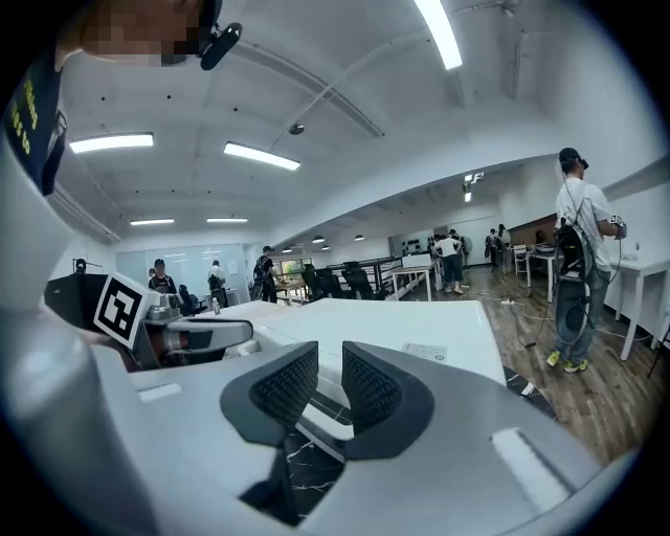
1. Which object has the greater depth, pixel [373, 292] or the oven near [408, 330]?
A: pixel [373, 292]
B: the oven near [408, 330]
A
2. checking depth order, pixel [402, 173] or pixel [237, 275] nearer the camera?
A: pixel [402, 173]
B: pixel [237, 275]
A
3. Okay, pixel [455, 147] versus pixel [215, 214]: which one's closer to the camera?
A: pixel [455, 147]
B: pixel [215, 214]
A
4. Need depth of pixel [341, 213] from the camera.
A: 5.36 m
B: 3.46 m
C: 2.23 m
B
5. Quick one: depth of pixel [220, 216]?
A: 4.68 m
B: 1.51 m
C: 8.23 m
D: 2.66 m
A
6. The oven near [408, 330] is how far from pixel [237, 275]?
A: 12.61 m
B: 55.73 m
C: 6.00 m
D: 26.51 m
C
